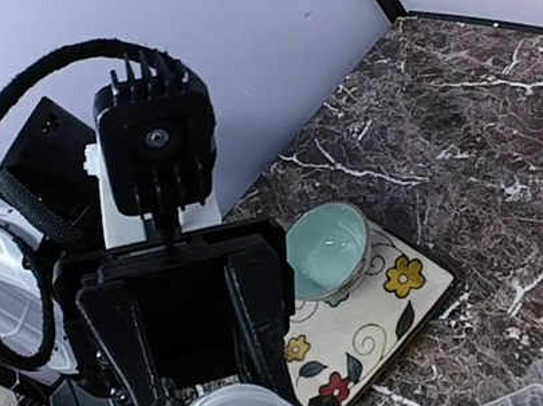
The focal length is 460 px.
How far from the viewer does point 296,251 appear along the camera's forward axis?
0.531 meters

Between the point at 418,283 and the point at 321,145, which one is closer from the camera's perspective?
the point at 418,283

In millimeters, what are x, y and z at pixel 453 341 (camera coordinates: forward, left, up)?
(412, -178, -135)

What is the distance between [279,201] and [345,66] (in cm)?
31.6

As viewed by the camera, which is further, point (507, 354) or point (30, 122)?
point (507, 354)

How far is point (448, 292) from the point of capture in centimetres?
43.8

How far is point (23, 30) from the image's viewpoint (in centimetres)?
55.5

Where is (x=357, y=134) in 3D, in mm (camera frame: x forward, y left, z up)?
(676, -129, 101)

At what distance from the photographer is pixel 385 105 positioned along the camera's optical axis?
673 millimetres

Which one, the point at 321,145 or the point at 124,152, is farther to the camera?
the point at 321,145

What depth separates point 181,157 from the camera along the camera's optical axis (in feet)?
0.486

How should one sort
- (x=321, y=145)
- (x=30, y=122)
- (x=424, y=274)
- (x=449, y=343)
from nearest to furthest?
(x=30, y=122) < (x=449, y=343) < (x=424, y=274) < (x=321, y=145)

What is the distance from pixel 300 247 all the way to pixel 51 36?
45.7cm

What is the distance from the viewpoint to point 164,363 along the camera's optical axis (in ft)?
0.611

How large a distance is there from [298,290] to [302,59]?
459mm

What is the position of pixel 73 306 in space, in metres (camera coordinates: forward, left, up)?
(0.173, 0.080, -0.043)

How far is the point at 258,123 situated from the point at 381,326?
448 millimetres

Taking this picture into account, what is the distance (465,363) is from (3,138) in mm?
662

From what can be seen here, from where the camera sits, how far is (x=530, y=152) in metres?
0.467

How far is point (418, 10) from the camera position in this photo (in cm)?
78.4

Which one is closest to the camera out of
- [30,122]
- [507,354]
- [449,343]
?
[30,122]

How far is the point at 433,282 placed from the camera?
44.8 cm

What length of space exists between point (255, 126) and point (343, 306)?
0.396m
